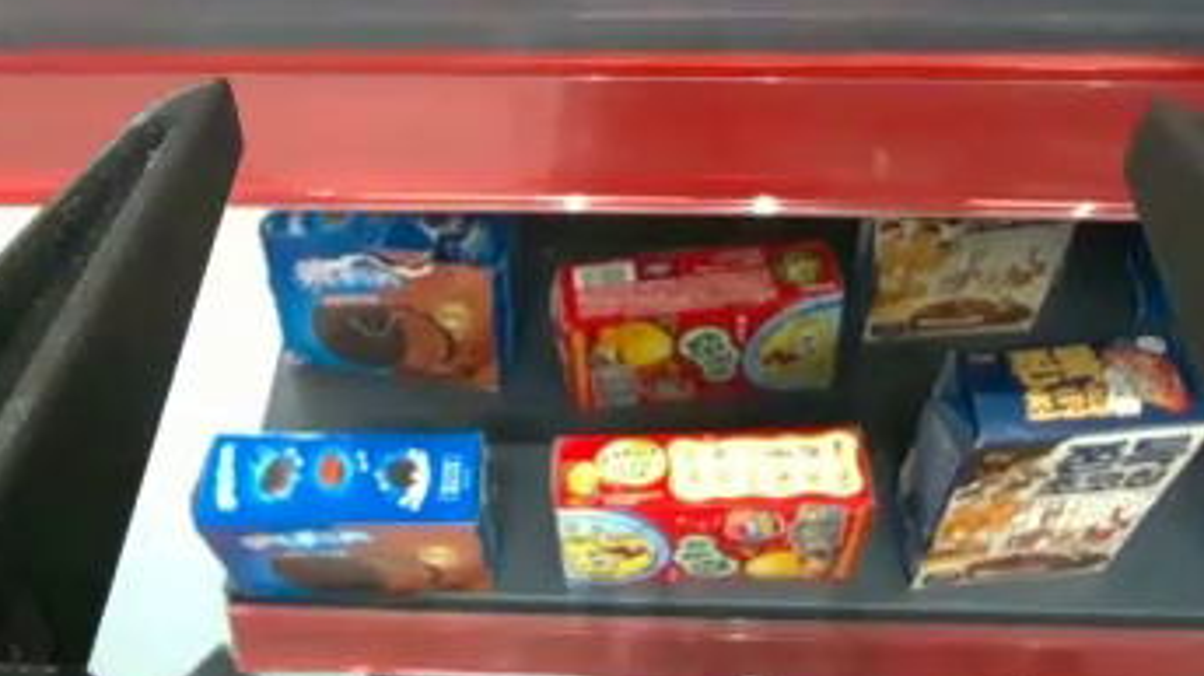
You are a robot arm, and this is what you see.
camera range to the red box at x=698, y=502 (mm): 524
